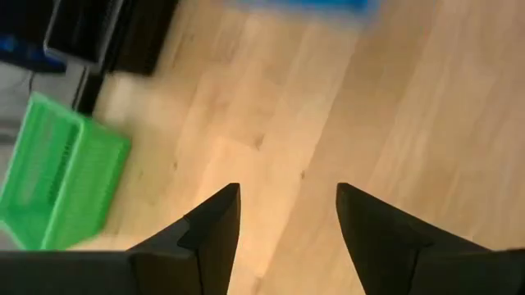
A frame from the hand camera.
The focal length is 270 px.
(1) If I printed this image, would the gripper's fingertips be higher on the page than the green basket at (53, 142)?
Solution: no
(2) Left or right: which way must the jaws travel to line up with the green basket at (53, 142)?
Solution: left
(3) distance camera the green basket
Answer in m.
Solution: 0.330
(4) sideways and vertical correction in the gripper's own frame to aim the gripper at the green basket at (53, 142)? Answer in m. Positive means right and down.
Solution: (-0.276, 0.049)
